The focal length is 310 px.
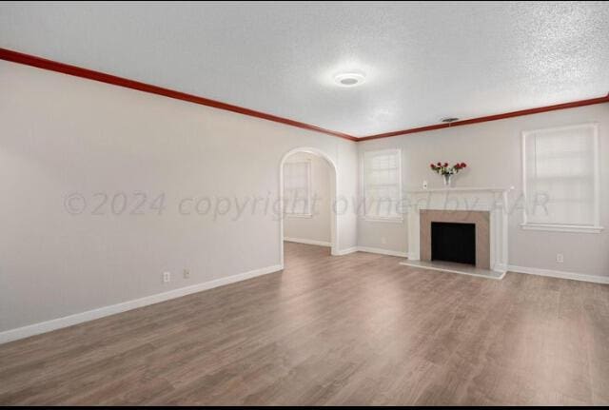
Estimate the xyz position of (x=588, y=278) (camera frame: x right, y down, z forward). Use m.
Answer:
(4.19, 1.08, 4.57)

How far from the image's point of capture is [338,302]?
3.81 m

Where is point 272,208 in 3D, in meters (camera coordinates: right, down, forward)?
(-0.55, 0.07, 5.33)

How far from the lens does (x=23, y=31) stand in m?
2.52

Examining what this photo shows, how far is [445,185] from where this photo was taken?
19.2ft

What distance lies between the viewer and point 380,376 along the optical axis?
2.25 metres

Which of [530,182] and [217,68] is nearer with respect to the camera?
[217,68]

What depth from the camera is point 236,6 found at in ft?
7.18

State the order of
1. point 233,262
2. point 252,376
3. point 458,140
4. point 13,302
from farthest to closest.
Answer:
point 458,140, point 233,262, point 13,302, point 252,376

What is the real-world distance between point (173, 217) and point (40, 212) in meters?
1.34

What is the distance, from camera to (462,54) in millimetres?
2959

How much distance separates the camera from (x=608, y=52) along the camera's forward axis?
2.96m

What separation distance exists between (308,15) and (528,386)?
304cm

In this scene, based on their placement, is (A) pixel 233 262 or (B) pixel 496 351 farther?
(A) pixel 233 262

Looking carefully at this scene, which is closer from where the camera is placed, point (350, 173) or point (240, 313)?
point (240, 313)

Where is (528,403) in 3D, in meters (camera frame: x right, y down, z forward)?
(1.39, 1.23, 1.92)

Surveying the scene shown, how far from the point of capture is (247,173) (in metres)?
4.93

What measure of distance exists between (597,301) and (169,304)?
204 inches

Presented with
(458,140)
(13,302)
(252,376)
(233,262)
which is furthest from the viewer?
(458,140)

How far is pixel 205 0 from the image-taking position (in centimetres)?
212

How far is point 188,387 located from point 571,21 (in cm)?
395

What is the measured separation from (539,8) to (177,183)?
4.00 metres

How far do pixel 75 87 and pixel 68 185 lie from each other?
3.38 feet
